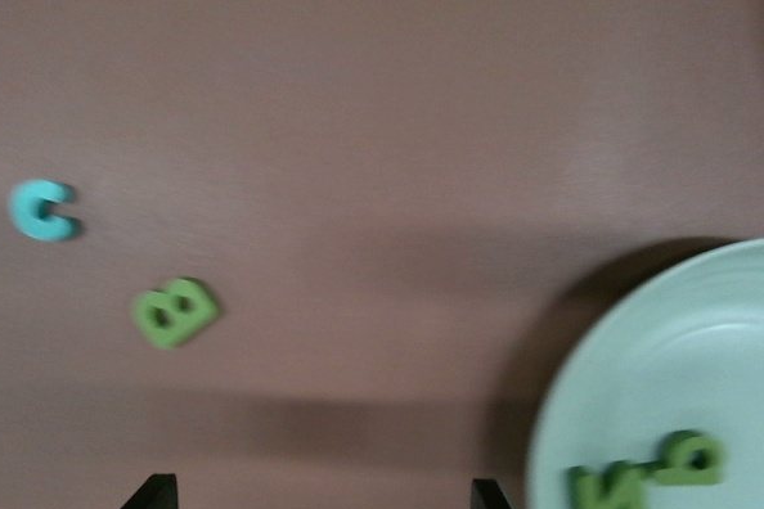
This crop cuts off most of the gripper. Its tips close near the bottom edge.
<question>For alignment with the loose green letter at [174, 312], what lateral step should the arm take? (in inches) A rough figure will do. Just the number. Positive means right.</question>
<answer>-3</answer>
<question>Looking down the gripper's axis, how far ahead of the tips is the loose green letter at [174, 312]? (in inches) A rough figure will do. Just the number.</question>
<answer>2</answer>
